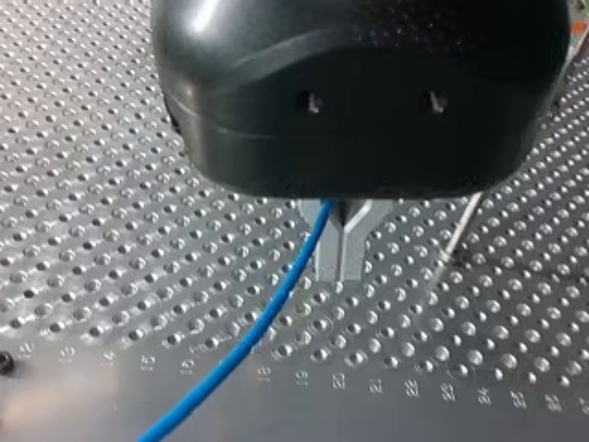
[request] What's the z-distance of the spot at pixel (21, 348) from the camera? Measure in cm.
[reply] Approximately 28.1 cm.
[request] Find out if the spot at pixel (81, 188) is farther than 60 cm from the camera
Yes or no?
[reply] No.
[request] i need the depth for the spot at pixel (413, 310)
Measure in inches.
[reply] Approximately 13.4 in.
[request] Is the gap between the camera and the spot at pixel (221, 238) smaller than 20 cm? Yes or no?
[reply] No.
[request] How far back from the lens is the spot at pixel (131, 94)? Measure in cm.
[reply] Approximately 46.2 cm.
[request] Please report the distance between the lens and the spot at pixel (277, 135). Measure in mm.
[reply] Approximately 82 mm.
